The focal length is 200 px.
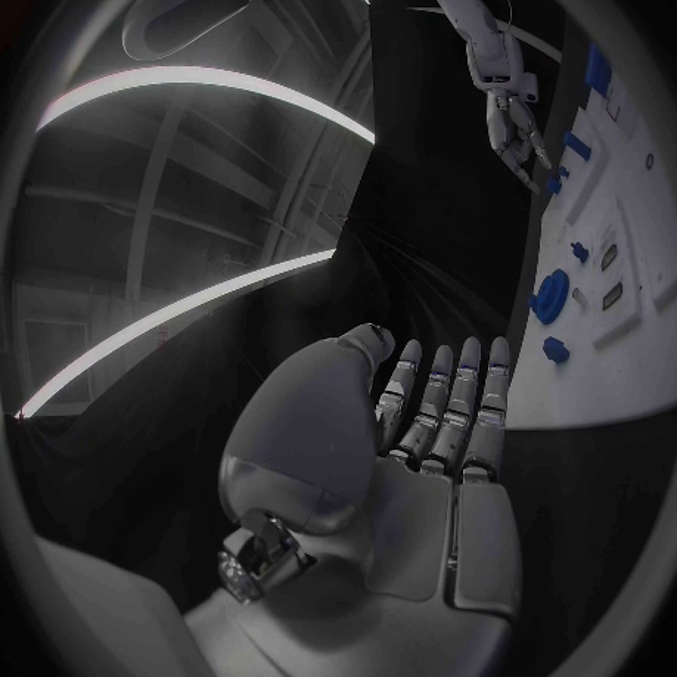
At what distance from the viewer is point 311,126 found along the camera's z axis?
2.040 meters

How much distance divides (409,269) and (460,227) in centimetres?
41.2

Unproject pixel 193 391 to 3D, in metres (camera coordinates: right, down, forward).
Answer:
(-0.517, 0.151, 0.609)

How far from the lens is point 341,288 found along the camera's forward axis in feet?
3.664

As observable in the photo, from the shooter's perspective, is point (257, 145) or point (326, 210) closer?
point (257, 145)

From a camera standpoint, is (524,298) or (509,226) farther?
(509,226)

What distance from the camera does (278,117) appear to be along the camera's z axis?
1.679 m

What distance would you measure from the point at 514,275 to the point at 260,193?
2.511 meters

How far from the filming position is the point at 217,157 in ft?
4.710

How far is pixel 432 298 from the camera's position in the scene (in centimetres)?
99.7

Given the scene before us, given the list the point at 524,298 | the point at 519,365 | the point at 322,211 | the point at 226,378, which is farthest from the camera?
the point at 322,211

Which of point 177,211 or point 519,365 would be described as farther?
point 177,211

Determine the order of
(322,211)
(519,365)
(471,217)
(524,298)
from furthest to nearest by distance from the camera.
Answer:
(322,211)
(471,217)
(524,298)
(519,365)

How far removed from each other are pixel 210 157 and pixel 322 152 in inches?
60.38

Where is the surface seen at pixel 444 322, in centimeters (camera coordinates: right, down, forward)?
(52.2, -6.4, 91.3)

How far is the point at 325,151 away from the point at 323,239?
4.007 feet

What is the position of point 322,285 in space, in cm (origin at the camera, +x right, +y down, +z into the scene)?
(-9.3, -24.3, 114.1)

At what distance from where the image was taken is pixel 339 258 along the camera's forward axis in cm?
126.9

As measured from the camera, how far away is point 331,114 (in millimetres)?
1225

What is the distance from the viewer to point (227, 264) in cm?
231.5

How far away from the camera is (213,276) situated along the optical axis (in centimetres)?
230.0

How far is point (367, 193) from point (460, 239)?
744mm

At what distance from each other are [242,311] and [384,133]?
1.470 m
